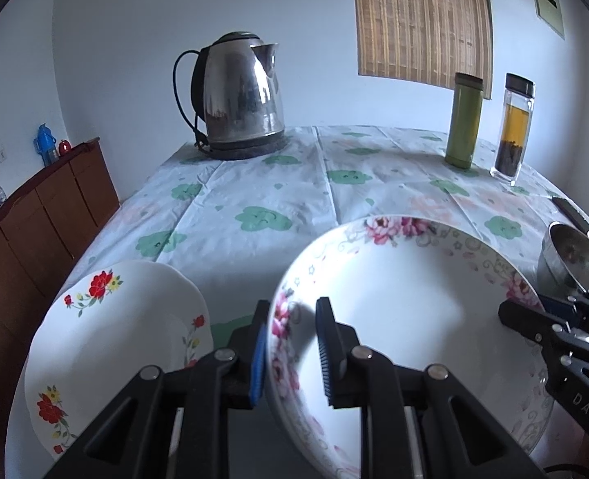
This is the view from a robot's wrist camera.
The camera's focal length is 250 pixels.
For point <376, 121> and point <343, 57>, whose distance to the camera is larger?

point <376, 121>

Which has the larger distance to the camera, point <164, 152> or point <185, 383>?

point <164, 152>

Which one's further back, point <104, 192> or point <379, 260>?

point <104, 192>

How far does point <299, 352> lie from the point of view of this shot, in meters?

0.12

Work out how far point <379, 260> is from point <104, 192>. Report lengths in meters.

2.41

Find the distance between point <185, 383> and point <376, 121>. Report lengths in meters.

1.88

